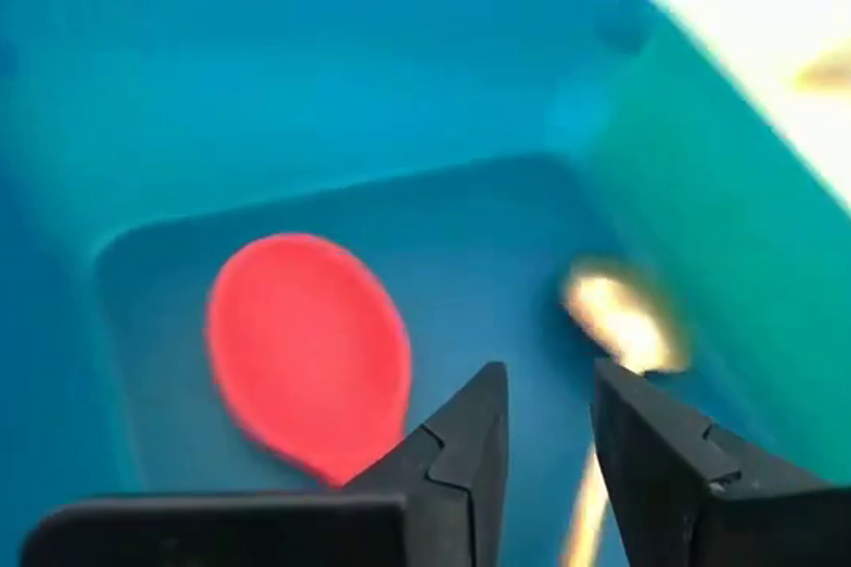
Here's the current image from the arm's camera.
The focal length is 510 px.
<question>If the camera were centred on the red spoon at (309,370) and should pan to centre the pale brown spoon at (623,320), which pan direction would be an error, left or right?</question>
<answer>left</answer>
<question>Shifting my gaze from the pale brown spoon at (623,320) to the red spoon at (309,370) in this shot, do my eyes move left or right?</question>
<answer>left</answer>
